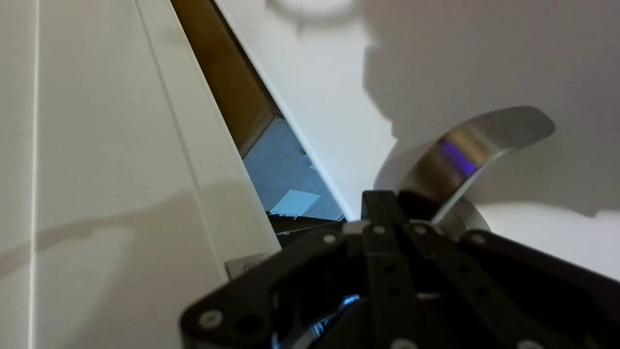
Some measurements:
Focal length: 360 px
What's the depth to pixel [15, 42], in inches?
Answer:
~12.5 inches
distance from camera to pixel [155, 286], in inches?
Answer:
~8.2 inches
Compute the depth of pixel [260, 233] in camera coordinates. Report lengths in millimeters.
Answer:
~275 millimeters
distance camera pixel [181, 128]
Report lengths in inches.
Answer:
~12.3 inches
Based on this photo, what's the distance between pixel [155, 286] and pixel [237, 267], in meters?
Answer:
~0.053 meters
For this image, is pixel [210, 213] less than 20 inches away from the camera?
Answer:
Yes
